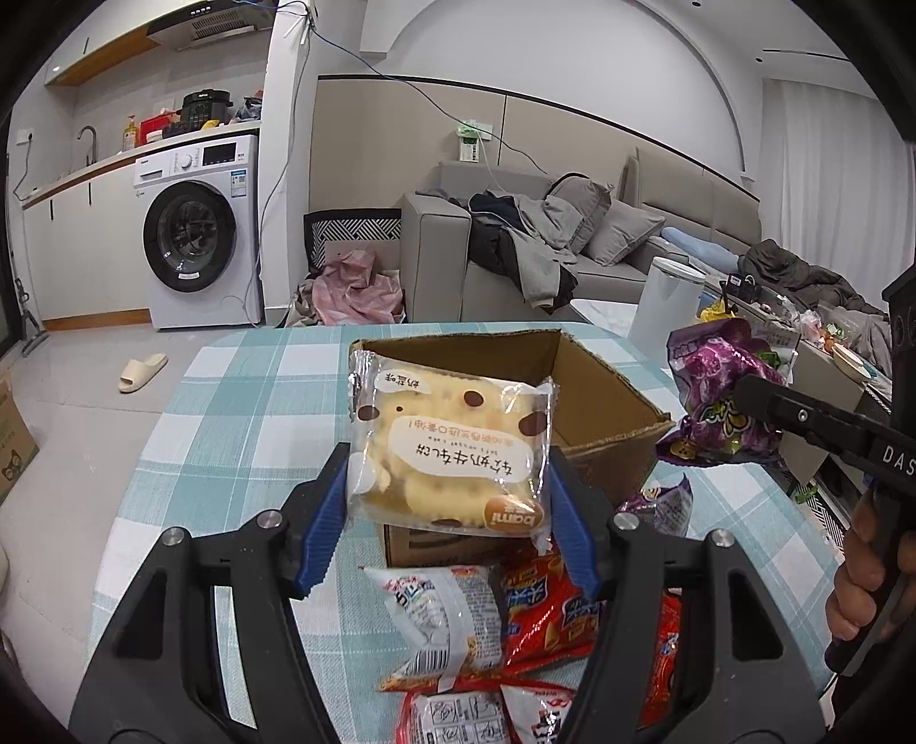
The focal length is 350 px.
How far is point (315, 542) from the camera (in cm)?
7.4
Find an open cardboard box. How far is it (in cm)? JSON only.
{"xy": [601, 401], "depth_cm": 27.4}
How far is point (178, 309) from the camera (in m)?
1.273
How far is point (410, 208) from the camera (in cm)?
138.2
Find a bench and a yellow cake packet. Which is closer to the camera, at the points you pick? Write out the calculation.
Bench: pixel (229, 412), depth ≈ 32.7 cm
Yellow cake packet: pixel (453, 450), depth ≈ 11.4 cm
Comparison: 11.4 < 32.7
Answer: yellow cake packet
